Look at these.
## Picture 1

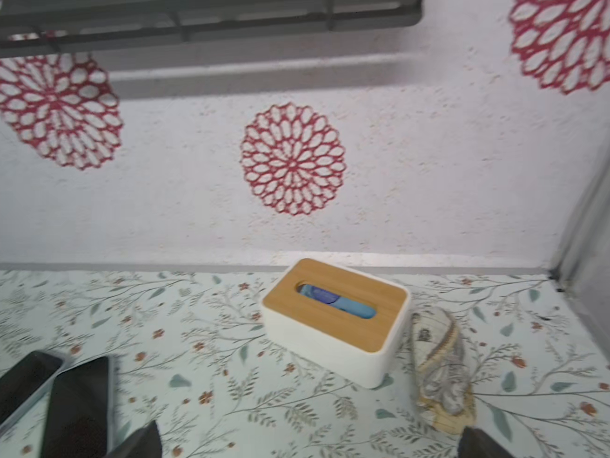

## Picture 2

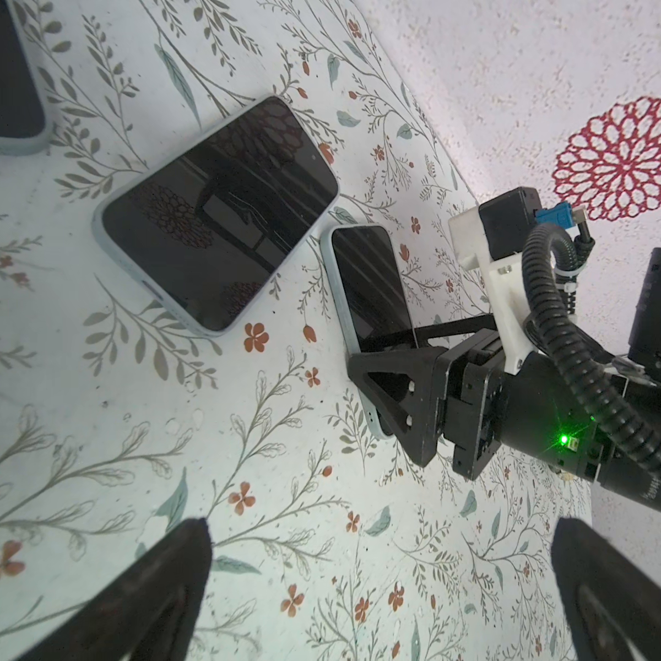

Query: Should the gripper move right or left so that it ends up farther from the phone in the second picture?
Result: right
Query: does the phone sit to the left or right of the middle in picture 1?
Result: left
